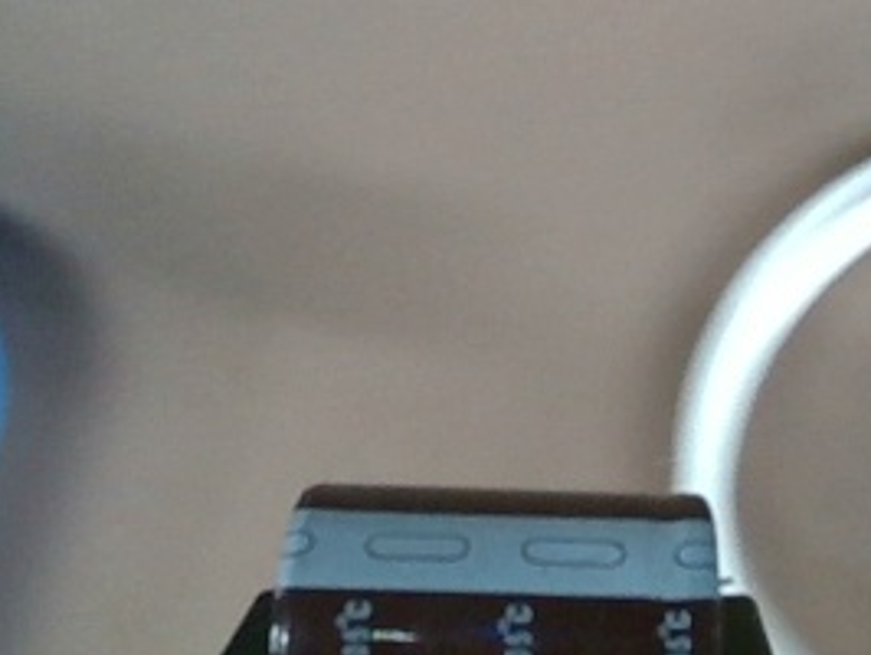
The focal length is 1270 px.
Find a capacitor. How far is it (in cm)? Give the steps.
Location: (496, 620)
Edges: (273, 622), (721, 640)
Span in the image = √((721 - 273)² + (640 - 622)²) = 448 px
Real span ≈ 4.7 cm
Distance from the camera = focal length · real span / span in the image = 1270 · 4.7 / 448 = 13.3 cm
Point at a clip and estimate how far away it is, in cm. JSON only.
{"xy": [836, 247], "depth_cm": 25.2}
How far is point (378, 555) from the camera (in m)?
0.138
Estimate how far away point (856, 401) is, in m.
0.283
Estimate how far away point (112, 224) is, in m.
0.285
